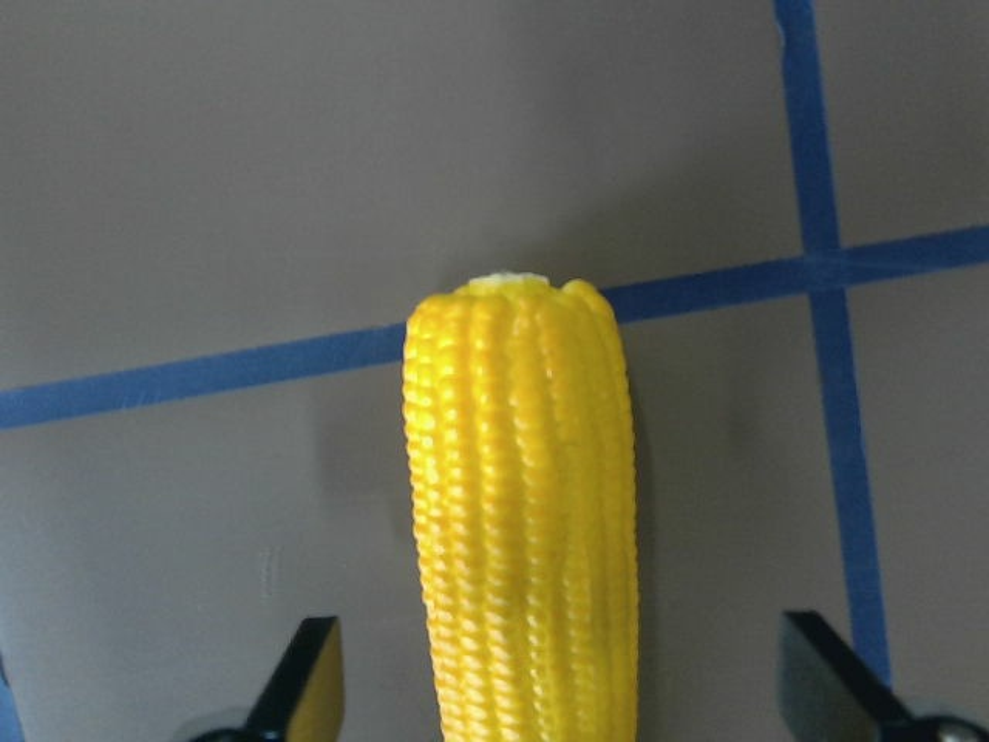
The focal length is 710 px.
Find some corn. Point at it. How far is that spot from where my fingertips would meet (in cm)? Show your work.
Where the fingertips would meet: pixel (554, 630), depth ≈ 16.0 cm
Corn: pixel (516, 410), depth ≈ 14.4 cm
Forward = object depth − fingertip depth = 14.4 − 16.0 = -1.6 cm
Right of the fingertips ≈ -0.9 cm
Down from the fingertips ≈ -5.0 cm
Total distance = √(forward² + right² + down²) = √((-1.6)² + (-0.9)² + (-5.0)²) = 5.3 cm
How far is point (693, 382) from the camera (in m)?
0.190
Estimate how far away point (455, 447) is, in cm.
14.7
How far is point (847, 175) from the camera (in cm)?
18.4
